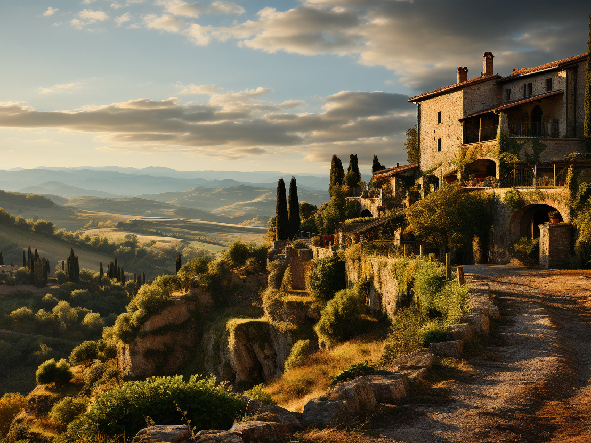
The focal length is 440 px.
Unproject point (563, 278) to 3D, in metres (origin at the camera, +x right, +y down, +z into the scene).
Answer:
(12.76, 2.73, 20.13)

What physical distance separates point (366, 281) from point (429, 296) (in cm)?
896

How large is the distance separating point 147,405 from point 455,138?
40342 mm

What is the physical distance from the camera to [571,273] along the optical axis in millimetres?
21830

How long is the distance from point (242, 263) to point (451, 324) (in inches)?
1557

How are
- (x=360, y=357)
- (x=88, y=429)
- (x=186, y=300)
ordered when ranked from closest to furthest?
(x=88, y=429) → (x=360, y=357) → (x=186, y=300)

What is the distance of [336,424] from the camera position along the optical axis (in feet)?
21.0

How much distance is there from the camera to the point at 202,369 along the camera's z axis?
42.7m

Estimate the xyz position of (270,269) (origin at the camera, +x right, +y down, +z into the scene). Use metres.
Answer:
(-2.28, 4.50, 41.15)

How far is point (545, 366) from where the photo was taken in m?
8.74

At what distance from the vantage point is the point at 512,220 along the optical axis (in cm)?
2969

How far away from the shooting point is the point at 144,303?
46294mm

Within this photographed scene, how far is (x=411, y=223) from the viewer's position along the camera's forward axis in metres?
31.4

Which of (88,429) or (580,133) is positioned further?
(580,133)

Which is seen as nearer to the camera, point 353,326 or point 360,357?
point 360,357

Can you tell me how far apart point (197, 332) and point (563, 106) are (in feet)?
132

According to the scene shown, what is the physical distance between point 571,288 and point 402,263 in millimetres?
7439

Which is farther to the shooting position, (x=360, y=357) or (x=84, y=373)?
(x=84, y=373)

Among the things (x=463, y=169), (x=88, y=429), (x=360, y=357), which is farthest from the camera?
(x=463, y=169)

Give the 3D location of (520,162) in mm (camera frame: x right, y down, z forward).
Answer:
(17405, -4593, 32941)

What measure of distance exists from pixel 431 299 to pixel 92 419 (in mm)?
13480

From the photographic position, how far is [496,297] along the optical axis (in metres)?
16.3

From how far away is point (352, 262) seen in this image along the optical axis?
1129 inches
